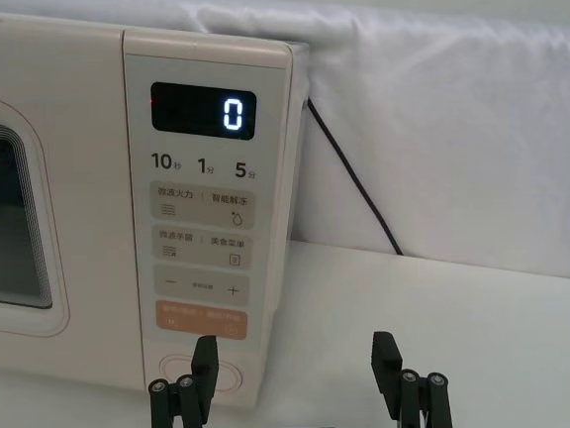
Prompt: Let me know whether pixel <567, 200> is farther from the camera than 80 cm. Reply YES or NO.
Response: NO

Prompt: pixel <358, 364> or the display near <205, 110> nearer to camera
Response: the display near <205, 110>

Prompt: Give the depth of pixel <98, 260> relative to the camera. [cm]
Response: around 23.4 cm

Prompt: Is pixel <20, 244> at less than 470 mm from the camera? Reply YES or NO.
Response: YES

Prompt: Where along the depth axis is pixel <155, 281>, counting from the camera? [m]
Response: around 0.235 m

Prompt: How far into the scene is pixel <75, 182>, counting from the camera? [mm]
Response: around 214 mm

